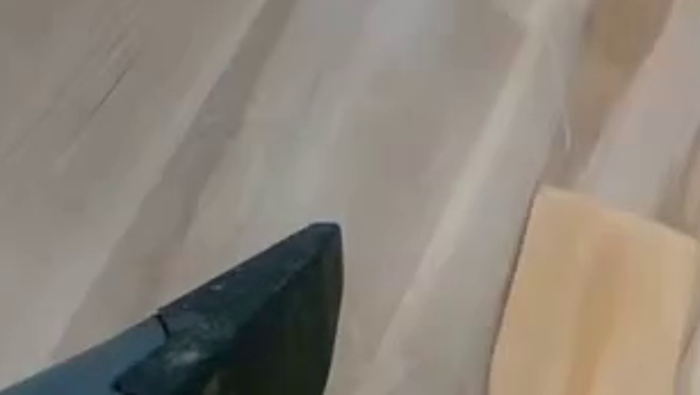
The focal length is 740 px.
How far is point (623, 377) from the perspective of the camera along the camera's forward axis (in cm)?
24.8

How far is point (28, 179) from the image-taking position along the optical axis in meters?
0.240

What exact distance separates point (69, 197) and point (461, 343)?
0.132 meters

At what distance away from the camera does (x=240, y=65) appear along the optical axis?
0.250 metres

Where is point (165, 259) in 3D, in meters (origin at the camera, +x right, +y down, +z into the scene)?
(-0.056, 0.018, 0.242)

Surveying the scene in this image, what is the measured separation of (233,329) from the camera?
7.5 cm

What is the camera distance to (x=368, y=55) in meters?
0.255

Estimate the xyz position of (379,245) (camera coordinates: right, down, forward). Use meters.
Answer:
(0.010, 0.015, 0.248)

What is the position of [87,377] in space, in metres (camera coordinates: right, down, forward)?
(-0.022, 0.015, 0.067)

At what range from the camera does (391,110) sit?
0.832 ft

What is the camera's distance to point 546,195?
254 millimetres

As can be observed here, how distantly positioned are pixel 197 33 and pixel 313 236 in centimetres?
16.7

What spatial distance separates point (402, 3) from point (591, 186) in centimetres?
9.4

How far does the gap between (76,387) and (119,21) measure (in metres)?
0.203

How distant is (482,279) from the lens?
250 millimetres

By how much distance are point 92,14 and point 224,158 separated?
63 mm

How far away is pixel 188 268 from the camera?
242mm
